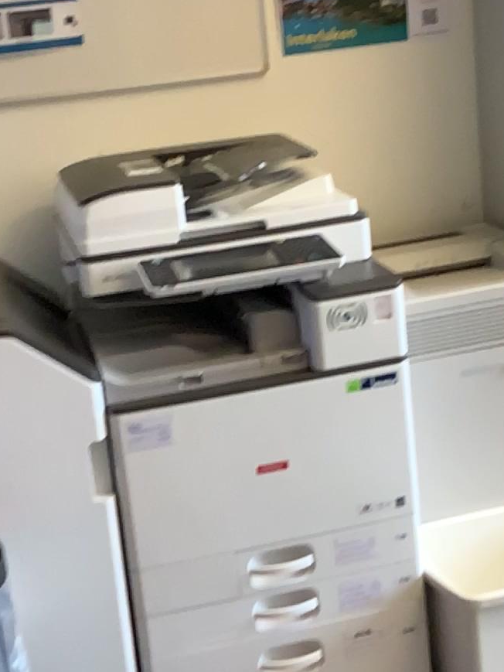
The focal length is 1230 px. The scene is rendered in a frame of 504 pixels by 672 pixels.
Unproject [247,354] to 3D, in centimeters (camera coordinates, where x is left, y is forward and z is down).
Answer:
(1, 238, 3)

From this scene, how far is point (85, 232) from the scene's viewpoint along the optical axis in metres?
2.34

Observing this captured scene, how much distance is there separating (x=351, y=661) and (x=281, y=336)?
0.69 meters

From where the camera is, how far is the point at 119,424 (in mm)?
2255

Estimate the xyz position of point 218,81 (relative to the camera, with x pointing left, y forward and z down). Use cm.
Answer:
(8, 282, -59)

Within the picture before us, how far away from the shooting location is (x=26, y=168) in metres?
2.78

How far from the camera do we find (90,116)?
2.77 m

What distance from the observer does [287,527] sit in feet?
7.86

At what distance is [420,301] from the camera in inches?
98.0

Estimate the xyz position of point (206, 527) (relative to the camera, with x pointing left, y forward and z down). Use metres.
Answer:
(0.09, 2.35, 0.36)

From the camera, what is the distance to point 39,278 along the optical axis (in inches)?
107

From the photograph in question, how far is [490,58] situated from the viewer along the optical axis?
282 cm

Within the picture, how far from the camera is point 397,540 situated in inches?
97.5
